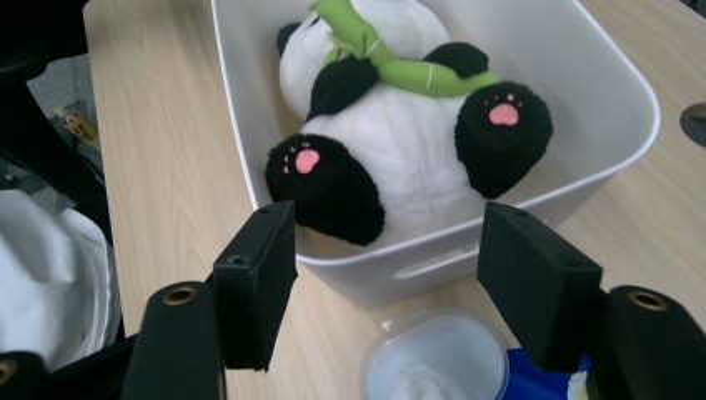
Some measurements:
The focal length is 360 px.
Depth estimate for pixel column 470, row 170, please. Roughly 209 millimeters.
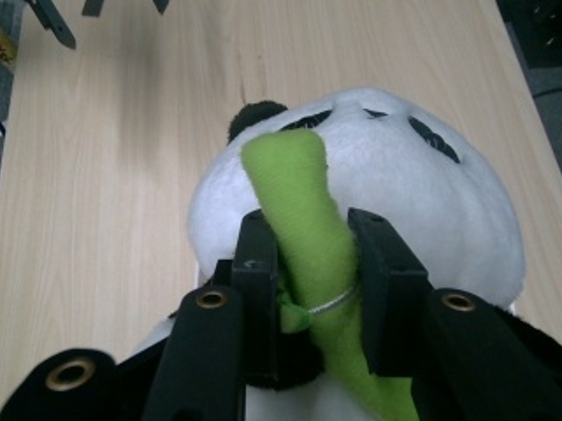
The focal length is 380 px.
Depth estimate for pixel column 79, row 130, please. Roughly 414 millimeters.
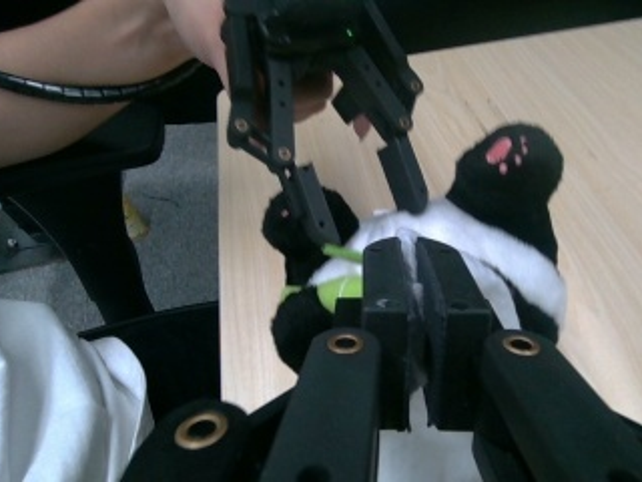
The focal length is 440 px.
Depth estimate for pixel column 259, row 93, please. Roughly 211 millimeters.
